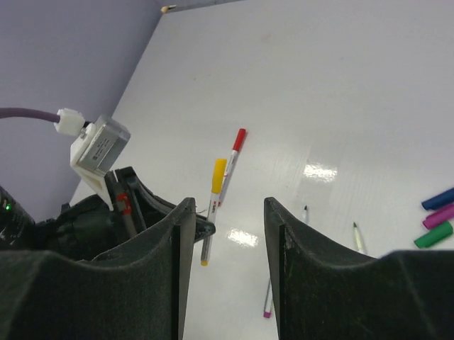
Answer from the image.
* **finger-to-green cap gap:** 28.5 cm
